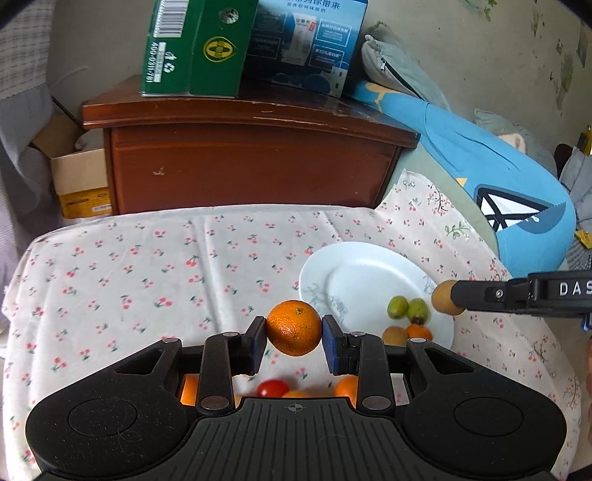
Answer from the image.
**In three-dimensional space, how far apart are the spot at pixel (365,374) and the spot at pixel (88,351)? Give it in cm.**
24.6 cm

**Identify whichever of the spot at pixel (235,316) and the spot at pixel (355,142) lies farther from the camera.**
the spot at pixel (355,142)

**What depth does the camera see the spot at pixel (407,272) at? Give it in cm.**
36.9 cm

